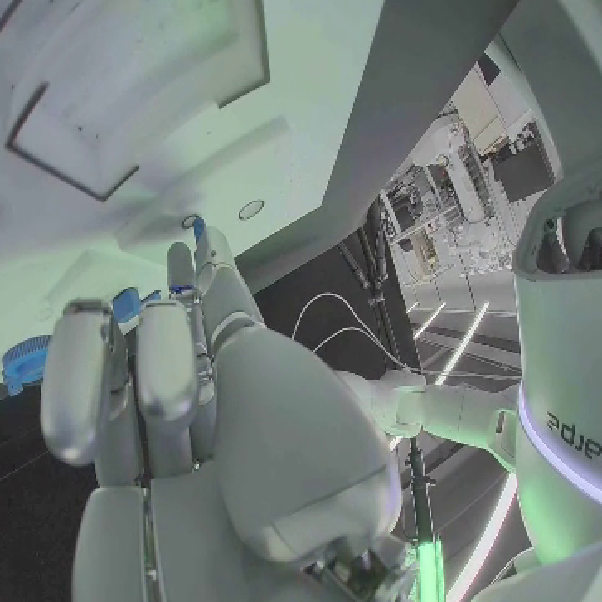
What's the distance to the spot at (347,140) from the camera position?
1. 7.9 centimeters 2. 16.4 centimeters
2. 16.4 centimeters
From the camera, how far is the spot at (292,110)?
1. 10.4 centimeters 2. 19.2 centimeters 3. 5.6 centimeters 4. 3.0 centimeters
1. 10.4 centimeters
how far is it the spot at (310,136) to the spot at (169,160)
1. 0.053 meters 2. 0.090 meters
2. 0.090 meters
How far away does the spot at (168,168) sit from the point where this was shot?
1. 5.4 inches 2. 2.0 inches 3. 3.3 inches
3. 3.3 inches
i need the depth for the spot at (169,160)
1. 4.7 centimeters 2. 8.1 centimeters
2. 8.1 centimeters
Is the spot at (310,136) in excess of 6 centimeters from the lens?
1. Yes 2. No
1. Yes
